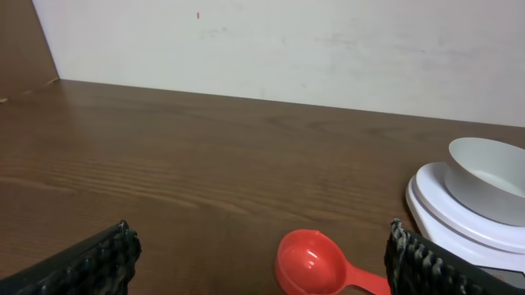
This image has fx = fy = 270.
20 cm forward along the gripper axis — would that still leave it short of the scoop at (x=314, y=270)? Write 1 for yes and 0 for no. 0
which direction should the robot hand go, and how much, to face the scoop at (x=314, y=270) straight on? right by 4.8 cm, then down by 14.1 cm
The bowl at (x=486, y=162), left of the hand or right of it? right
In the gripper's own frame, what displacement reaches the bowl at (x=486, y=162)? right by 27.4 cm, then down by 8.7 cm, then forward by 21.4 cm
